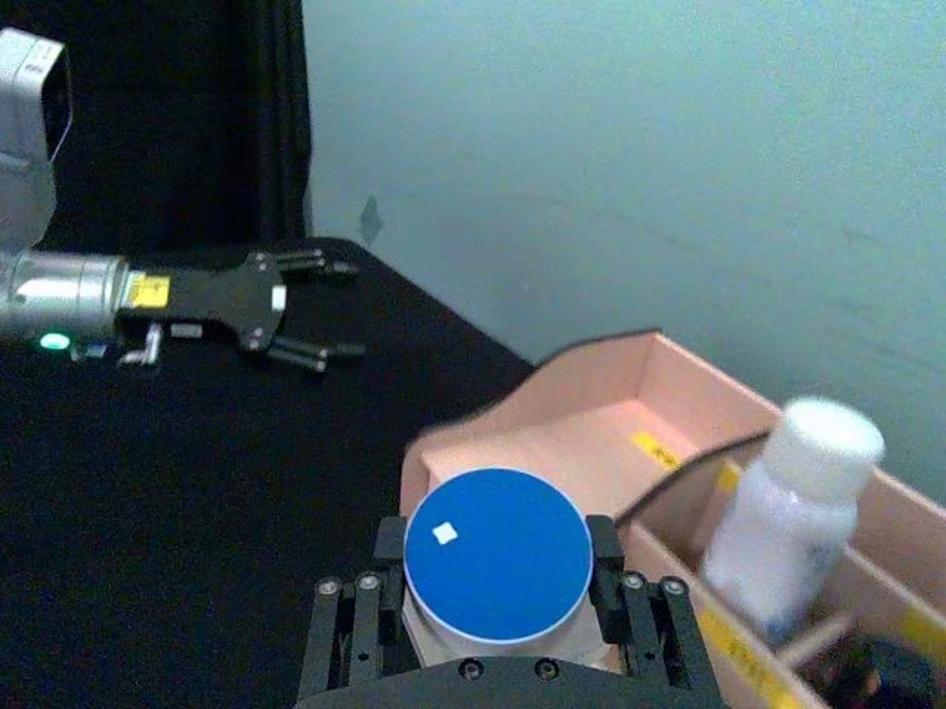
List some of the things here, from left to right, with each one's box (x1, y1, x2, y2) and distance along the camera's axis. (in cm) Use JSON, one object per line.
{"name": "black object", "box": [0, 0, 312, 256], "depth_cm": 86.5}
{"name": "black object", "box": [0, 239, 532, 708], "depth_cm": 37.6}
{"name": "black object", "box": [120, 248, 365, 372], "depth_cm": 37.7}
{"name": "black object", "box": [296, 516, 724, 709], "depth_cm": 11.5}
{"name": "white bottle", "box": [701, 399, 884, 644], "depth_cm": 21.9}

